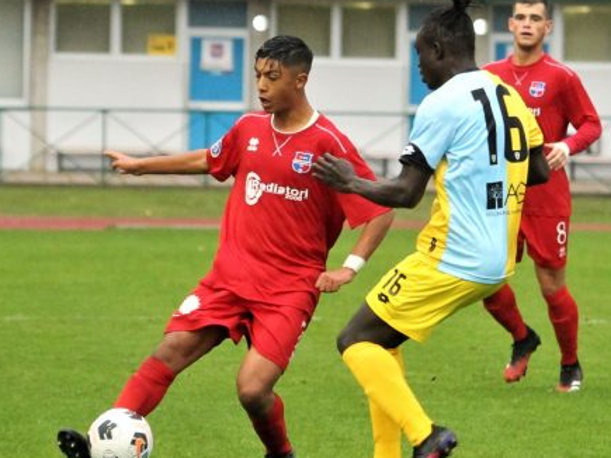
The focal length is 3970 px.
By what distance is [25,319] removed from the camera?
1191 inches

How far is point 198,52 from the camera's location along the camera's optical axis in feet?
240

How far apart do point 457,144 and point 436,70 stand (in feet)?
1.19

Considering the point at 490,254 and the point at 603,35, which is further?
the point at 603,35

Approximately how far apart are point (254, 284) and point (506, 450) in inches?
103

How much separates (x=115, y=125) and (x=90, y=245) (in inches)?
981

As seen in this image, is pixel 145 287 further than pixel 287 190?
Yes

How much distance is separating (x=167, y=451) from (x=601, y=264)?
2299 cm

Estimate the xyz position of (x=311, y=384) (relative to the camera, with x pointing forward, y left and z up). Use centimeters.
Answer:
(2350, -3, -92)

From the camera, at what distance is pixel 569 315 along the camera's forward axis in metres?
23.4

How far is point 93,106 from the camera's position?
71933mm

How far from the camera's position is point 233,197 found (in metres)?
17.0

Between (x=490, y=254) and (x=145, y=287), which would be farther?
(x=145, y=287)

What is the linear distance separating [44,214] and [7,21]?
57.5ft

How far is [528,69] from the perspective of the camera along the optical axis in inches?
920

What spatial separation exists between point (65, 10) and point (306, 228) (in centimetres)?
5654

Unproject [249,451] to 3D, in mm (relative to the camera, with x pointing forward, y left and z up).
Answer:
(18750, 265, -1051)

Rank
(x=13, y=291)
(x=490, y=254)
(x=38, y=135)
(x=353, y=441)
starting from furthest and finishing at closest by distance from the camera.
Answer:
1. (x=38, y=135)
2. (x=13, y=291)
3. (x=353, y=441)
4. (x=490, y=254)

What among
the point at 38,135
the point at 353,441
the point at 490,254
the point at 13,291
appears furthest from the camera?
the point at 38,135

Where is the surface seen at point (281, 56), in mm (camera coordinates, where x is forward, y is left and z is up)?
(16562, 100, 717)

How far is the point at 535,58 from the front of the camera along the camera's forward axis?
2347cm

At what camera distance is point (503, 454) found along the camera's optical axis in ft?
61.1

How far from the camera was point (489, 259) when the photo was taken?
51.4ft
